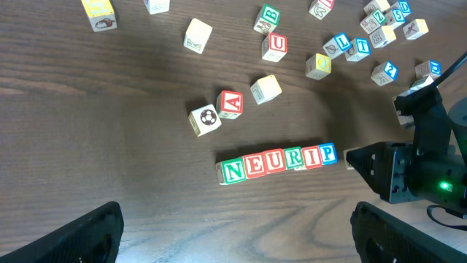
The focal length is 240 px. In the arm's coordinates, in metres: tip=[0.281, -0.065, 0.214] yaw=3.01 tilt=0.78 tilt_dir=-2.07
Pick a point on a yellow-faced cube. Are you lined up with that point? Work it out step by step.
Yellow-faced cube: pixel (318, 63)
Going straight down, the gripper lands at: (174, 200)
Gap right in the image ~ 0.208 m
Gap up in the image ~ 0.216 m
Image right, in the arm's axes = (cos(yaw), sin(yaw)) = (cos(3.01), sin(3.01)) = (-0.991, 0.131)
Image up, in the arm's axes = (-sin(yaw), cos(yaw)) = (-0.131, -0.991)
Move = gap right * image right + gap up * image up = 0.208 * (-0.991, 0.131) + 0.216 * (-0.131, -0.991) = (-0.234, -0.187) m
Target = tip + move = (0.281, -0.065) + (-0.234, -0.187) = (0.047, -0.252) m
Distance to move = sqrt((-0.234)**2 + (-0.187)**2) = 0.300 m
Lined up (within 0.02 m)? 0.300 >= 0.02, so no
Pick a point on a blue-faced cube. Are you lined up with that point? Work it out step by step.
Blue-faced cube: pixel (359, 51)
Going straight down, the gripper lands at: (174, 200)
Gap right in the image ~ 0.301 m
Gap up in the image ~ 0.260 m
Image right, in the arm's axes = (cos(yaw), sin(yaw)) = (cos(3.01), sin(3.01)) = (-0.991, 0.131)
Image up, in the arm's axes = (-sin(yaw), cos(yaw)) = (-0.131, -0.991)
Move = gap right * image right + gap up * image up = 0.301 * (-0.991, 0.131) + 0.260 * (-0.131, -0.991) = (-0.332, -0.218) m
Target = tip + move = (0.281, -0.065) + (-0.332, -0.218) = (-0.051, -0.283) m
Distance to move = sqrt((-0.332)**2 + (-0.218)**2) = 0.397 m
Lined up (within 0.02 m)? 0.397 >= 0.02, so no
